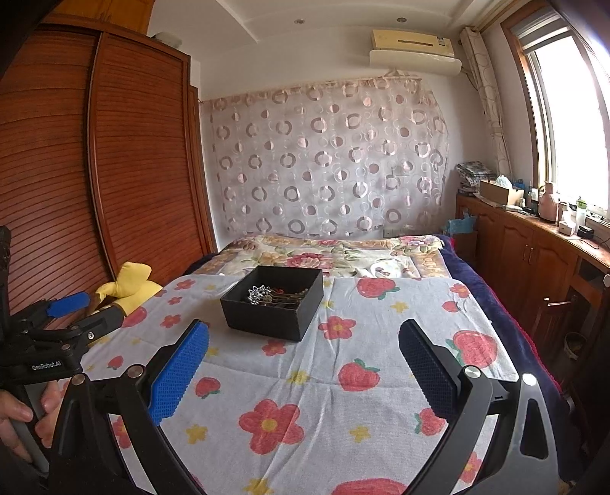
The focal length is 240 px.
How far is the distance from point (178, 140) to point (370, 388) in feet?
4.775

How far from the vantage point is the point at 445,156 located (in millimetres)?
1739

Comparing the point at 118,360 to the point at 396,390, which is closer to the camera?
the point at 396,390

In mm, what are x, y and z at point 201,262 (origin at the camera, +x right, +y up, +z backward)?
(-619, -33, -1327)

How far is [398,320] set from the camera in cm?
33.3

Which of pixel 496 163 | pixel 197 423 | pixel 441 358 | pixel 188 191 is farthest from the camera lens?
pixel 496 163

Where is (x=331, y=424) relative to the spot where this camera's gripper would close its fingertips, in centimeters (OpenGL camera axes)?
(2.7, -13.3, -6.3)

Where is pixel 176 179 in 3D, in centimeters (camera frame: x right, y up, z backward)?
(-72.3, 44.1, -114.3)

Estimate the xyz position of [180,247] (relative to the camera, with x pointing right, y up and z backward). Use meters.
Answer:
(-0.702, 0.052, -1.206)

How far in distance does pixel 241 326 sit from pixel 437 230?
7.169 ft

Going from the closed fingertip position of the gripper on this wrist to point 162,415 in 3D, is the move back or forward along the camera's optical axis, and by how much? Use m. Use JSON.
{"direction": "back", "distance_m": 0.072}

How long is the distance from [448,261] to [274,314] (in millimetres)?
1097

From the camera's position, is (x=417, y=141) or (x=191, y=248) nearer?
(x=191, y=248)

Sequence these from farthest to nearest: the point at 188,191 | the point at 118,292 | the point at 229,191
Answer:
the point at 229,191, the point at 188,191, the point at 118,292

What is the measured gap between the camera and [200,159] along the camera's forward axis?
2.071 m

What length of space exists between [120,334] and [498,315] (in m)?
1.103

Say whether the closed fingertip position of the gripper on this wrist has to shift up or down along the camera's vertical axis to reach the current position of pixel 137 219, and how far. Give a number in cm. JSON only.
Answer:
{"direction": "up", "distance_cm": 20.7}

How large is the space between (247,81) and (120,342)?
7.993 ft

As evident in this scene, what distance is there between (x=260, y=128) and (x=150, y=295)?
1.866m

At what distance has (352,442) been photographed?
0.168 metres

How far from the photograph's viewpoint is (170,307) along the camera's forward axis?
0.427 metres

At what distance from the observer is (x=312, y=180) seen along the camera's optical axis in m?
2.089

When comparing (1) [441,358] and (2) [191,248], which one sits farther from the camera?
(2) [191,248]

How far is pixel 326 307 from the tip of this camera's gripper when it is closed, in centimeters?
27.0

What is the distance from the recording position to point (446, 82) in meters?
1.458

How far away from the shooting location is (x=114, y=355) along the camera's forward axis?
281 millimetres

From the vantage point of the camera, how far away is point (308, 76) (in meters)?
1.719
